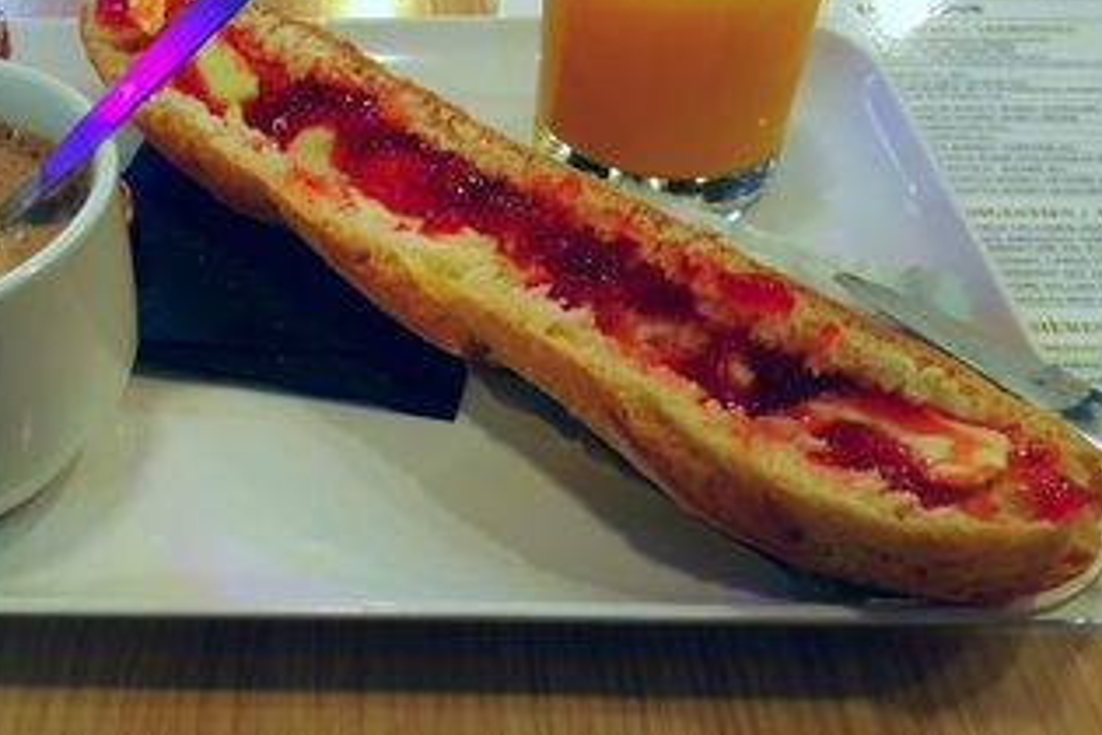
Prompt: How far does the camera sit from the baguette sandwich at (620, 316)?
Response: 16.8 in

